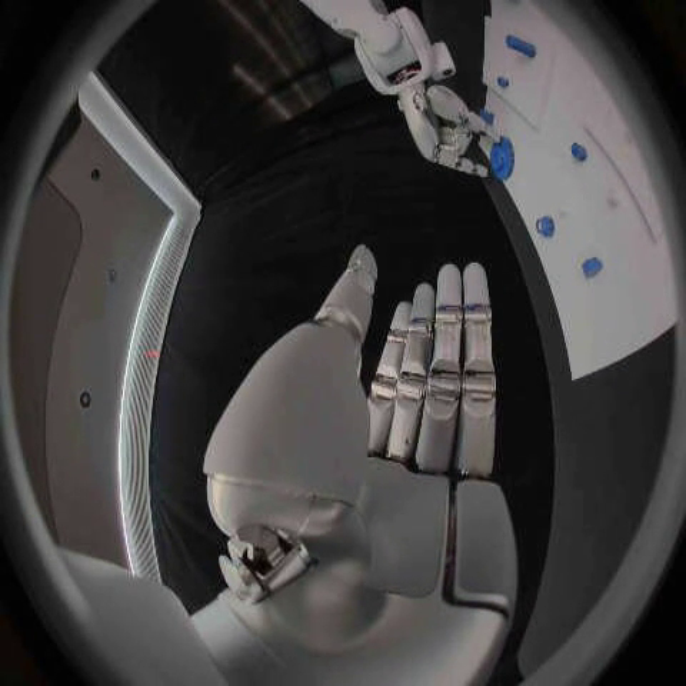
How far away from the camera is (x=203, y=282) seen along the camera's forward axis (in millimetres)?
941

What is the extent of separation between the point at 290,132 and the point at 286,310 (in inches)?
43.96

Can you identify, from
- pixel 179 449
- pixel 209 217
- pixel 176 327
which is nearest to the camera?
pixel 179 449

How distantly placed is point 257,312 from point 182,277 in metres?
0.849

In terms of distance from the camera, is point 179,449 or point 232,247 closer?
point 179,449

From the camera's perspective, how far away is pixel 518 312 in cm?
44.9

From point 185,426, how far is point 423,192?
1410 mm

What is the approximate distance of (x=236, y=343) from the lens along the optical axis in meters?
0.752

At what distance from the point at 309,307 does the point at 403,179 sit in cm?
67.8

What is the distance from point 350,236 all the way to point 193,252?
3.838ft

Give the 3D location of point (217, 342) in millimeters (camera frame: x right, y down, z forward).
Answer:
(-586, 1, 781)

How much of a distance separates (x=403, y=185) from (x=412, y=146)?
1.010ft

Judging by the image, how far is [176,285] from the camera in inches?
40.76

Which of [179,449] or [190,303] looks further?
[190,303]

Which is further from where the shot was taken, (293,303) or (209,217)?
(209,217)

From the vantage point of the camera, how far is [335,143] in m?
1.019

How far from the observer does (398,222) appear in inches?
28.59

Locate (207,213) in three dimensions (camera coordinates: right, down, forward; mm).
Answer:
(-1102, -825, 1197)

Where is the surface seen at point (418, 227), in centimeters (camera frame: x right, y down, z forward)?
(29.1, -36.6, 69.4)

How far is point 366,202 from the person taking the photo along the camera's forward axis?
0.799m

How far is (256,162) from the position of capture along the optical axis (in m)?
1.116

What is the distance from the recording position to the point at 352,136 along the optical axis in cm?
100.6

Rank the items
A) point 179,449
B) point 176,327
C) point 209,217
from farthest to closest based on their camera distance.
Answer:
point 209,217 > point 176,327 > point 179,449
